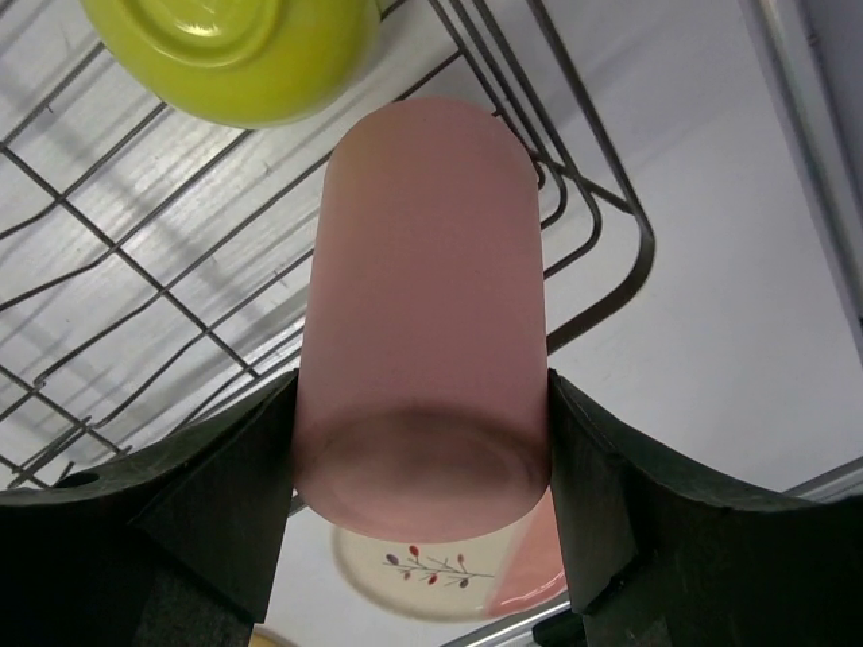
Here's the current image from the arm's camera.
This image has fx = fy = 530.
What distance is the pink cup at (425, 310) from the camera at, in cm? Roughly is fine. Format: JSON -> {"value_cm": 12}
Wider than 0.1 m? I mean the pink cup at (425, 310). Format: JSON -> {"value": false}
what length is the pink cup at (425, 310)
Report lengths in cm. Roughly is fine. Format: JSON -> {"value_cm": 13}
